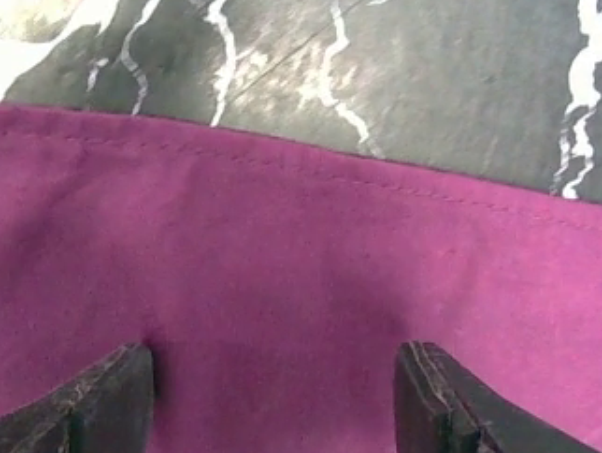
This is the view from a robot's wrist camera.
1. depth check: the spot at (531, 352) vs the spot at (19, 291), which is farther
I think the spot at (531, 352).
2. For this image, is the spot at (152, 326) less than 90 millimeters away from the camera? (Y/N)
N
3. i need the depth for the spot at (516, 109)
Close to 157 millimeters.
4. Measure how far the spot at (101, 73) and the spot at (152, 326) are from each other.
I'd say 50 millimeters.
5. Where along the depth axis is the spot at (101, 73), counting from the camera?
Depth: 138 millimeters.
6. How far does the spot at (34, 158) lie from the point of view of this shot?
I'd estimate 138 millimeters.
